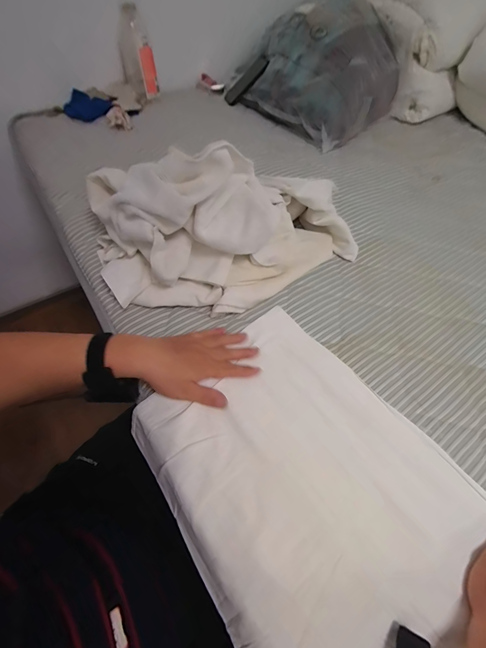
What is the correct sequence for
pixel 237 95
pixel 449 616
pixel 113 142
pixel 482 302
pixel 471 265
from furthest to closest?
pixel 237 95
pixel 113 142
pixel 471 265
pixel 482 302
pixel 449 616

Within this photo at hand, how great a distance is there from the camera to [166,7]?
2.652 ft

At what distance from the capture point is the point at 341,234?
63.6cm

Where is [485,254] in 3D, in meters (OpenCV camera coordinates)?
(0.575, -0.164, 0.701)

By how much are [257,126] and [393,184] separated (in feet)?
1.508

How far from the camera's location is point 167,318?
21.05 inches

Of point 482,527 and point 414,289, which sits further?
point 414,289

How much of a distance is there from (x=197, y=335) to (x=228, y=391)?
113mm

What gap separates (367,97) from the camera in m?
0.857

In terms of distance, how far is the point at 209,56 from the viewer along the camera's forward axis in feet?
3.415

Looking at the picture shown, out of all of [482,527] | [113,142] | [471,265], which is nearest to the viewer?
[482,527]

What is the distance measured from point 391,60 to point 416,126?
22.6 centimetres

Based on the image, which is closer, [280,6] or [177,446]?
[177,446]

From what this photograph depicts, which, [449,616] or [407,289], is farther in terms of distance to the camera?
[407,289]

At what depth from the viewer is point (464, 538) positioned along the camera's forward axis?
1.226ft

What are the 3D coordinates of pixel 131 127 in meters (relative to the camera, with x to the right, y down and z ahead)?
(-0.322, -0.571, 0.858)

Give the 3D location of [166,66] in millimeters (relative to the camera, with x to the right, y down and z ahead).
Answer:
(-249, -843, 969)

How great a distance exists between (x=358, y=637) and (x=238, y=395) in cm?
29.9

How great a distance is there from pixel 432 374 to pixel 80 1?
3.349 feet

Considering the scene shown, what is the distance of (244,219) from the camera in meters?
0.469

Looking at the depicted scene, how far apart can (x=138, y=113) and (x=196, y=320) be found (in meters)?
0.768

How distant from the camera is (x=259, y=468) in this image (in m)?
0.405

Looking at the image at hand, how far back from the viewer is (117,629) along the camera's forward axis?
31.8cm
